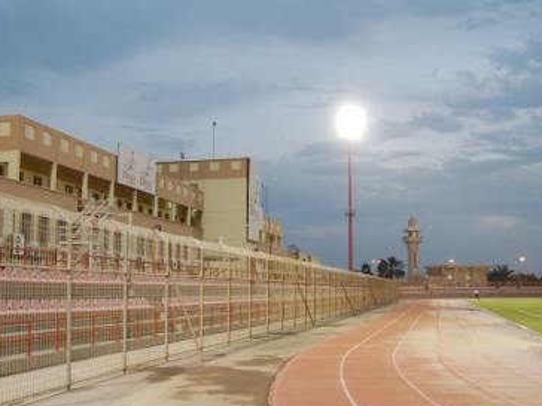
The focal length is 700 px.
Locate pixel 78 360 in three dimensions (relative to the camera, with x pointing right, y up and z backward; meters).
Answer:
(-4.43, -3.63, -15.83)

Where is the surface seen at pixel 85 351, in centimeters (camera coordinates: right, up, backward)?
(-424, -340, -1576)

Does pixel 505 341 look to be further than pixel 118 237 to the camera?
Yes

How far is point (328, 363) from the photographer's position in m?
17.0

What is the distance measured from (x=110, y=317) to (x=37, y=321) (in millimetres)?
2538

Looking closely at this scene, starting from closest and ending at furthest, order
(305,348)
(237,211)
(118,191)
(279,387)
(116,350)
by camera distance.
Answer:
(279,387) → (116,350) → (305,348) → (118,191) → (237,211)

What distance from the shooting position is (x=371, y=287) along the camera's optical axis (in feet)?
198

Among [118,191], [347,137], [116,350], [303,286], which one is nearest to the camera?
[116,350]

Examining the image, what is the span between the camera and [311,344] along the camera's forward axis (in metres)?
22.6

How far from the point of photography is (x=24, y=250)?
1259cm

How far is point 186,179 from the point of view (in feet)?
244

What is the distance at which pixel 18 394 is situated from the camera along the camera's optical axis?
439 inches

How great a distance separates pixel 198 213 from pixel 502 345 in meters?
53.3

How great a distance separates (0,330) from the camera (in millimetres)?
12963

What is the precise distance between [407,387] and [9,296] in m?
7.68

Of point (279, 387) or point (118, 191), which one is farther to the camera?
point (118, 191)

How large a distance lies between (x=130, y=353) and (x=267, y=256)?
958cm

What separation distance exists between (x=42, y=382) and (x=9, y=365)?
4.09 feet

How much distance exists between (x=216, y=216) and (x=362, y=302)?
952 inches

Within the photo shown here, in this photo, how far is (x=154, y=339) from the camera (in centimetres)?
1992

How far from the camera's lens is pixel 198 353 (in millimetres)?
18865

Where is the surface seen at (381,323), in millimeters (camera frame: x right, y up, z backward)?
(5490, -5983, -34451)

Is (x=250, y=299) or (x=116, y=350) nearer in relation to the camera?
(x=116, y=350)
